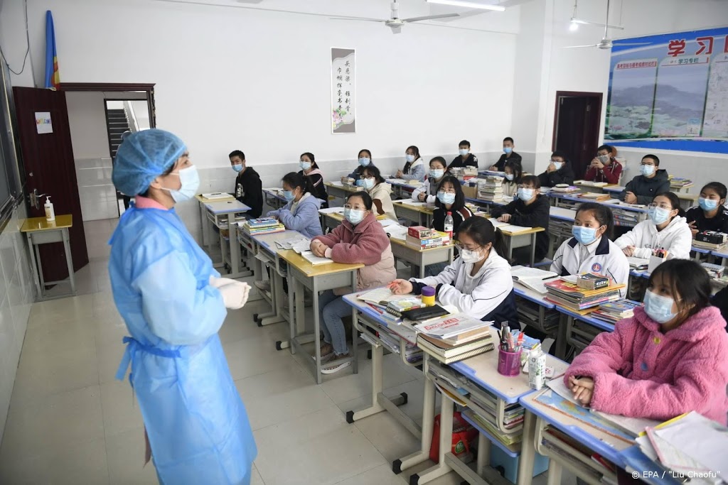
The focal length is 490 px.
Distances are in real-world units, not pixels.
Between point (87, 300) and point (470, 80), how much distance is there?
7.77 meters

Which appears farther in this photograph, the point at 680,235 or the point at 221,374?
the point at 680,235

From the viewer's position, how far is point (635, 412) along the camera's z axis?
170cm

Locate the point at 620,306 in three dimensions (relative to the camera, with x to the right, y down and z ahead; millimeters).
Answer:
(1444, 360, 2754)

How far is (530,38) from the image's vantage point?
9.63m

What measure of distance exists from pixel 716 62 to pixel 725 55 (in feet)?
0.52

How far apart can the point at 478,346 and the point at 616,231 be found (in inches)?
172

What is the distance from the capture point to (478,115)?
32.6ft

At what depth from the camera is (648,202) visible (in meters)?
6.35

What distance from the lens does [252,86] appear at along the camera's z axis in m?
7.60

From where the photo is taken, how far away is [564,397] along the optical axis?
1.84m

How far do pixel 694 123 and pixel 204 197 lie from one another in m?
8.64

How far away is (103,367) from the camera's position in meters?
3.81

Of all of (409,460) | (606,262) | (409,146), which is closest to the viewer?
(409,460)

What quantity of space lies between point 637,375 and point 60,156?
20.4 feet

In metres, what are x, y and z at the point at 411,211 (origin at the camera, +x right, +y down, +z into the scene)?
(0.64, -0.41, 6.54)

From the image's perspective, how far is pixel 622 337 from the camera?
6.68ft

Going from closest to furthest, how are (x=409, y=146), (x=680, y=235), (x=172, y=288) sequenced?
(x=172, y=288), (x=680, y=235), (x=409, y=146)

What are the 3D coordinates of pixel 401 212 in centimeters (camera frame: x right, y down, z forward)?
(52, -41, 675)

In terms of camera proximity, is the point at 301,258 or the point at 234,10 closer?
the point at 301,258

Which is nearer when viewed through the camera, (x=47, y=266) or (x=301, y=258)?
(x=301, y=258)

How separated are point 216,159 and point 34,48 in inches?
102

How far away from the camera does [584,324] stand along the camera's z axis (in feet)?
9.55
